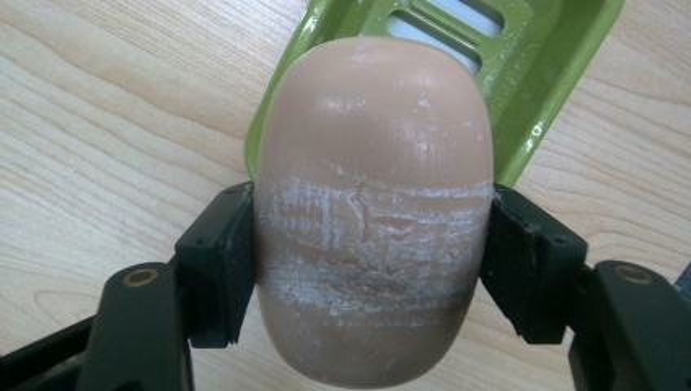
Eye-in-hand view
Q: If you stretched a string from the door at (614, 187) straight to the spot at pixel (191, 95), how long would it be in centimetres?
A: not in view
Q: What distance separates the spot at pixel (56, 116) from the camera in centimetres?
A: 15.5
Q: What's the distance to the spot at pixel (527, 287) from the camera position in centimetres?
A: 7.3
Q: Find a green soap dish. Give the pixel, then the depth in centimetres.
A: (523, 90), 14.2 centimetres
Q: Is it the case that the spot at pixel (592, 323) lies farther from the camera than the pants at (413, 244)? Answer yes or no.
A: no pants in view
